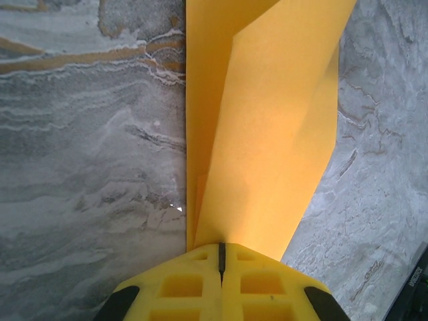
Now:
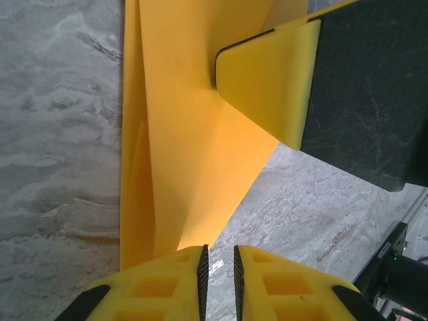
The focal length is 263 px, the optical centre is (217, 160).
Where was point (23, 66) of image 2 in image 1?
[76, 169]
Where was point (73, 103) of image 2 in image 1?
[121, 195]
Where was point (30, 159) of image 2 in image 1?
[81, 257]
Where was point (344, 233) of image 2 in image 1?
[375, 266]
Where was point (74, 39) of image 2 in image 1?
[122, 133]
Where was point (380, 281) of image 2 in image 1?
[414, 311]
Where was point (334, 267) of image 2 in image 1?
[367, 304]
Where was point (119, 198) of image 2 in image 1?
hidden
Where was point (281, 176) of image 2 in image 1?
[314, 223]
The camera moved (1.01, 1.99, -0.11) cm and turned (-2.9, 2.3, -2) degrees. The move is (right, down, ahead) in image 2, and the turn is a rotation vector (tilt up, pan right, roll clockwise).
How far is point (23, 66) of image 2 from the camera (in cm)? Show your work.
Same point in image 1: (76, 169)
Lens distortion: small
With the camera's turn undone = (76, 169) rotated by (2.9, -2.3, 2) degrees = (62, 151)
Disparity in y = 151 - 66 = 85 px
Pixels from centre = 151 - 160 = -9 px
Depth = (focal length * move down - pixels from centre * move ahead) / disparity = (263 * 1.99 - (-9) * (-0.11)) / 85 = (523.37 - 0.99) / 85 = 522.38 / 85 = 6.1 cm
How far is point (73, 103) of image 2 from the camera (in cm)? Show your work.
Same point in image 1: (121, 195)
Lens distortion: small
With the camera's turn undone = (121, 195) rotated by (2.9, -2.3, 2) degrees = (108, 178)
Disparity in y = 178 - 103 = 75 px
Pixels from centre = 178 - 160 = 18 px
Depth = (focal length * move down - pixels from centre * move ahead) / disparity = (263 * 1.99 - 18 * (-0.11)) / 75 = (523.37 - (-1.98)) / 75 = 525.35 / 75 = 7.0 cm
